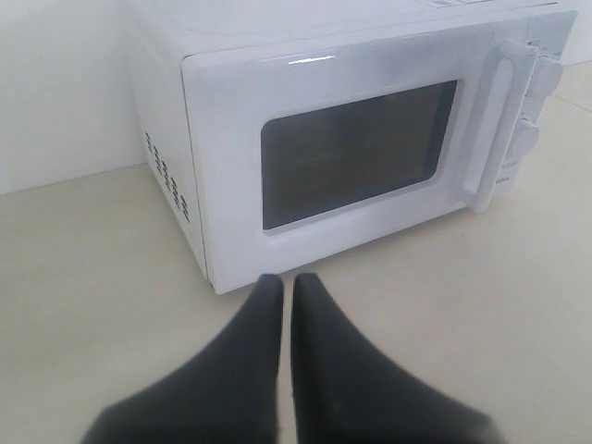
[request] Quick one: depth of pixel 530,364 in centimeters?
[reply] Looks like 39.7 cm.
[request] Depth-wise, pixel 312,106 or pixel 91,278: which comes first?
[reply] Closer: pixel 312,106
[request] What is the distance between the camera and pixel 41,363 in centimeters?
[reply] Approximately 39.9 cm.
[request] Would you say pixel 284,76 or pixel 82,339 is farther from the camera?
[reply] That would be pixel 82,339.
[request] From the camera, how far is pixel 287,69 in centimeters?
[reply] Close to 33.6 cm.
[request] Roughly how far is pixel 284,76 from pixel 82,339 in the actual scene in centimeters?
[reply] That's roughly 29.8 cm.
